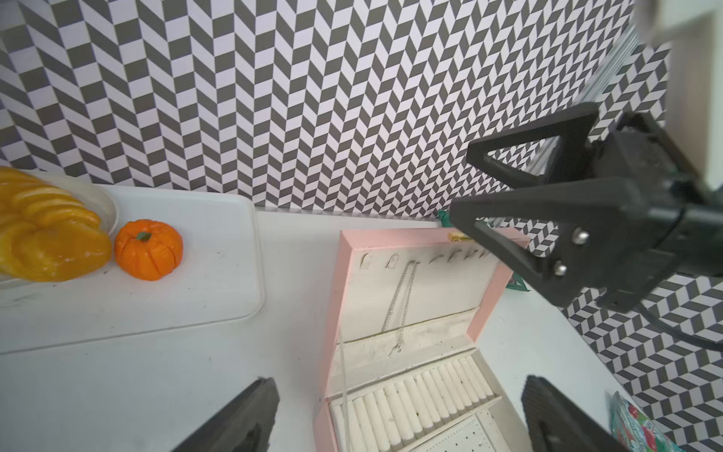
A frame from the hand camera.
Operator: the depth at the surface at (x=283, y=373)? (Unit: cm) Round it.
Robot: approx. 33 centimetres
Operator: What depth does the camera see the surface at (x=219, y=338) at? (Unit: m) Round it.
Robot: approx. 0.33 metres
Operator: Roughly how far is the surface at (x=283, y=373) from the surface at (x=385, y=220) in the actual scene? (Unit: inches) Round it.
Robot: approx. 16 inches
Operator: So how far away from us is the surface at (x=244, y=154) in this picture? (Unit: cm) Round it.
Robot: approx. 47 centimetres
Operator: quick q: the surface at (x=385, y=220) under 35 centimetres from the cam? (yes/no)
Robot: no
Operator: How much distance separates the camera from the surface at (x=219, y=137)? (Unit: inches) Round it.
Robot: approx. 17 inches
